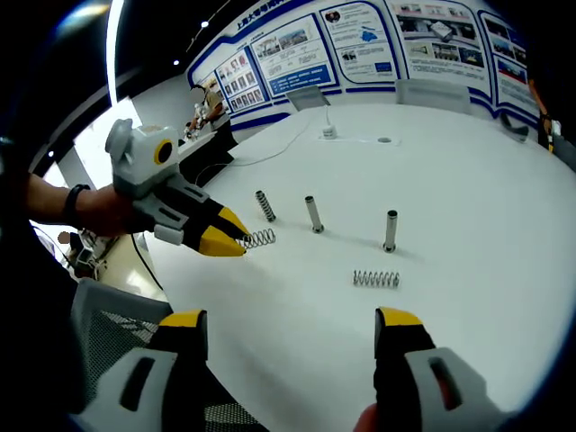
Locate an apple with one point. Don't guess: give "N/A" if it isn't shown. N/A
distance from camera to pixel <140, 149>? A rough figure will do. About 118 millimeters
Tell me the distance between pixel <354, 357> and pixel <237, 128>. A rough figure will do. About 4071 millimeters
Now determine: the loose spring or pixel <156, 98>, which is farther from the camera? Don't guess: give "N/A" if it isn't shown. Pixel <156, 98>
